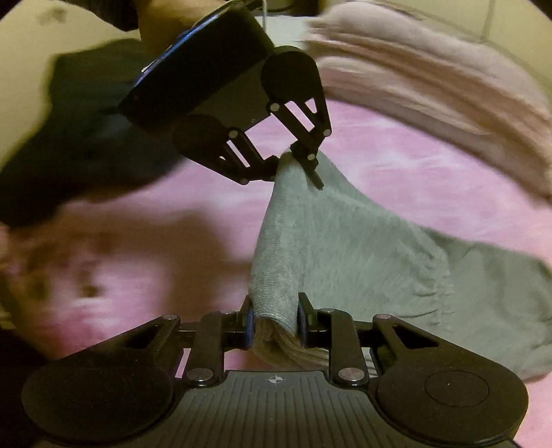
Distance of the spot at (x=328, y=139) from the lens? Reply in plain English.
That's 44.2 cm.
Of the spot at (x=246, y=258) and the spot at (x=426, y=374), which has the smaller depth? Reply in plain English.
It looks like the spot at (x=426, y=374) is nearer.
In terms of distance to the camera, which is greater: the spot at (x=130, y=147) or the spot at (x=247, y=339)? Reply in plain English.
The farther one is the spot at (x=130, y=147).
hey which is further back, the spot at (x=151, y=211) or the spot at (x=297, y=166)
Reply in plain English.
The spot at (x=151, y=211) is more distant.
